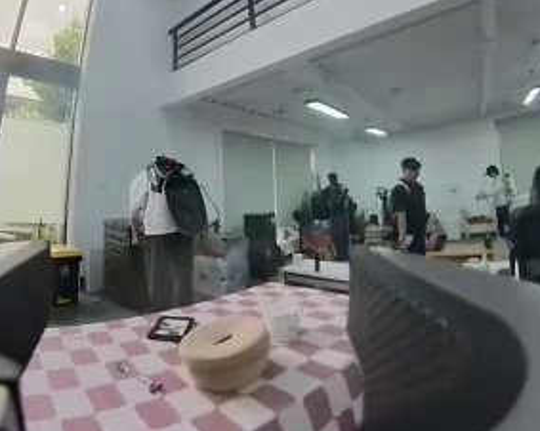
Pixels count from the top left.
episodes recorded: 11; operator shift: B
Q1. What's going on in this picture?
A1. Several people stand around a bright, high-ceilinged room, while a checkered table in front holds a few small items between two dark gripper parts.

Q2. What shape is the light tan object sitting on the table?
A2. It is round, with a slot in its top.

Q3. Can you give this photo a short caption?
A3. A busy workspace seen from a tabletop

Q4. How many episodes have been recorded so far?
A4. 11 episodes

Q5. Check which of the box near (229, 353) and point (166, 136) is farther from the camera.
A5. point (166, 136)

